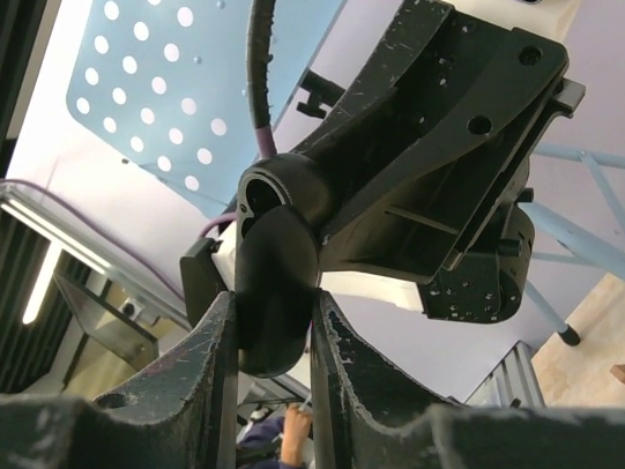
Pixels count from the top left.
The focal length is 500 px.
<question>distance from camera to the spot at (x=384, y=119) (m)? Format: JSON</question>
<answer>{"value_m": 0.194}</answer>
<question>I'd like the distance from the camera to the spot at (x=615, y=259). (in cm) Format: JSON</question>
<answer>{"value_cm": 46.0}</answer>
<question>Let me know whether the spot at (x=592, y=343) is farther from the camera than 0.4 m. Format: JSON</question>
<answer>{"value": true}</answer>
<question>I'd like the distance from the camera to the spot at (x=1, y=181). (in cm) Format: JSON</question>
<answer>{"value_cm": 90.7}</answer>
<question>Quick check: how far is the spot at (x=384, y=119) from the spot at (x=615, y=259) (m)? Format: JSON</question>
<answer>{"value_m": 0.369}</answer>
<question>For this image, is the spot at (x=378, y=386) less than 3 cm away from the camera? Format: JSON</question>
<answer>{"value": false}</answer>
